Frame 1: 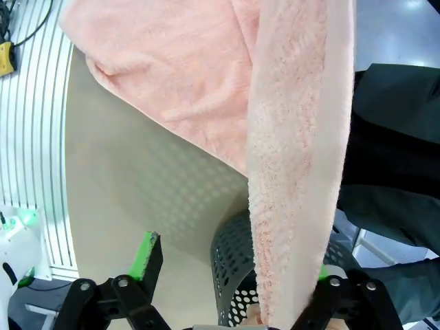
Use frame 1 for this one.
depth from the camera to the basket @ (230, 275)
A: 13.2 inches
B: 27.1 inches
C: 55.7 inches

A

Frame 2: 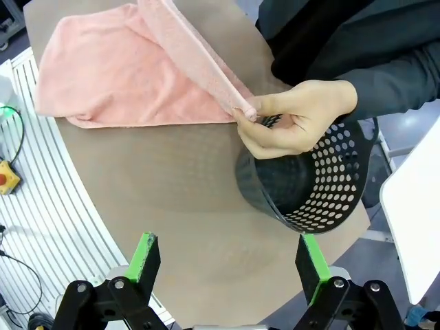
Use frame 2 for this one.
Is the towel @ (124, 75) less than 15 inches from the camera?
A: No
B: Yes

A

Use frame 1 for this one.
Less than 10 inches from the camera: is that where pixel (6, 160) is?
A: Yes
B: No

B

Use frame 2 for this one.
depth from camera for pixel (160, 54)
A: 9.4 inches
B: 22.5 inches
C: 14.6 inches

B

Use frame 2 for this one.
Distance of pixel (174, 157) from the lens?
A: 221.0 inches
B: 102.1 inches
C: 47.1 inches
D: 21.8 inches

D

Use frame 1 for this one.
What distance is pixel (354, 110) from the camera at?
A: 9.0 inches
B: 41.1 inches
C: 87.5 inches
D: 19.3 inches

D

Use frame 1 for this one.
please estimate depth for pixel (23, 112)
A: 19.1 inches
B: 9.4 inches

A

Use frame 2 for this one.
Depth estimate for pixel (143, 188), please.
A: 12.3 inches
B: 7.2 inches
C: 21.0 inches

C

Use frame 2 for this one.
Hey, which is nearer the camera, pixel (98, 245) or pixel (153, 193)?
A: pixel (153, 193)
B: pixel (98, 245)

A

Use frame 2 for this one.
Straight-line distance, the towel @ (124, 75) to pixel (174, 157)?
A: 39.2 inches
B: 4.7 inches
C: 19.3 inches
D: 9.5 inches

D

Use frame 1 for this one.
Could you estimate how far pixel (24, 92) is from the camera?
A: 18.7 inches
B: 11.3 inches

A

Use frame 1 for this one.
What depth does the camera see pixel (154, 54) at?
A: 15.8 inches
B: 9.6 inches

A

